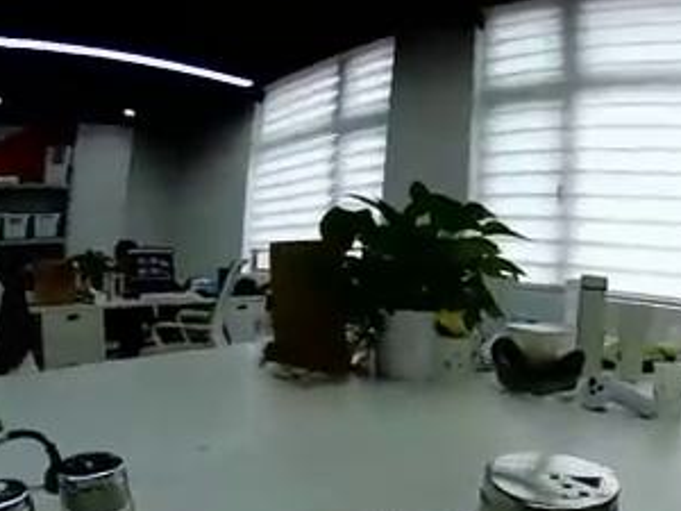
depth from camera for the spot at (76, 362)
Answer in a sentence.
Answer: From the lens, the spot at (76, 362) is about 239.8 centimetres away.
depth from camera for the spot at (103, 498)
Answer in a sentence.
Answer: From the lens, the spot at (103, 498) is about 20.8 centimetres away.
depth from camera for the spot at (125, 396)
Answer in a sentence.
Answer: From the lens, the spot at (125, 396) is about 67.8 centimetres away.
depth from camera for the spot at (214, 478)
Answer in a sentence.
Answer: From the lens, the spot at (214, 478) is about 40.6 centimetres away.
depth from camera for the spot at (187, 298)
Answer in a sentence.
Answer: From the lens, the spot at (187, 298) is about 299.0 centimetres away.
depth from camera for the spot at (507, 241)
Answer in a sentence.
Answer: From the lens, the spot at (507, 241) is about 246.4 centimetres away.
